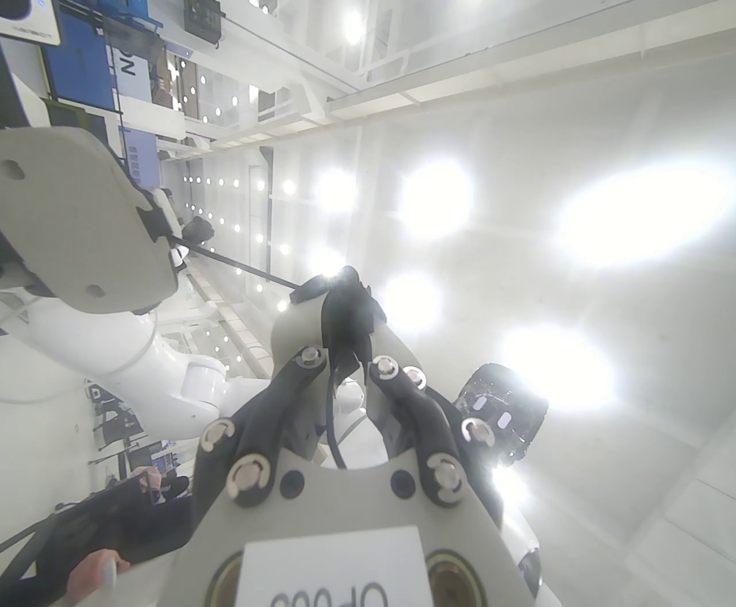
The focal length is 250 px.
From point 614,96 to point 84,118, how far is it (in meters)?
5.133

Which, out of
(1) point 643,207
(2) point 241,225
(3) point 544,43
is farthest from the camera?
(2) point 241,225

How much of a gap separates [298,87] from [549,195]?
15.799ft

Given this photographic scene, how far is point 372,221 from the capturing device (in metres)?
4.963

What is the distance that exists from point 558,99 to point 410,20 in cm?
275.1

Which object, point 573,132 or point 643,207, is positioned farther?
point 573,132

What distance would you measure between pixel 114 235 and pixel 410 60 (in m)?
5.822

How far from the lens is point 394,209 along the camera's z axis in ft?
15.279

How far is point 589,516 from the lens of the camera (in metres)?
3.155

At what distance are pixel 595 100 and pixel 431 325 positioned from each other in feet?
11.116

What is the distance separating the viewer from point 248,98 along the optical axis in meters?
5.718

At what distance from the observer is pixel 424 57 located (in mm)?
4097

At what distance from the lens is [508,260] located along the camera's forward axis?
3.583 metres

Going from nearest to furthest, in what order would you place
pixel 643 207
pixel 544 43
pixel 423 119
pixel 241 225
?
pixel 643 207, pixel 544 43, pixel 423 119, pixel 241 225

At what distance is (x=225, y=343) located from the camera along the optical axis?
651.2 cm

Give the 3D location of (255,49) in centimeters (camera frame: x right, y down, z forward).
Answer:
(-170.4, -433.9, 441.4)

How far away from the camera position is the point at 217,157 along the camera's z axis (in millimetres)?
7023

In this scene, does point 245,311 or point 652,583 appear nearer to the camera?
point 652,583

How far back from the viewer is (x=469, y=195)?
3.874 metres

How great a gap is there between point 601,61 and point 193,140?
812.9 centimetres

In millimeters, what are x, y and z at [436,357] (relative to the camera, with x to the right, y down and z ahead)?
(1399, 940, 4322)

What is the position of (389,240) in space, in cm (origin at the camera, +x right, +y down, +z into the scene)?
(66.5, -114.0, 476.5)

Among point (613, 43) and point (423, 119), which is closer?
point (613, 43)
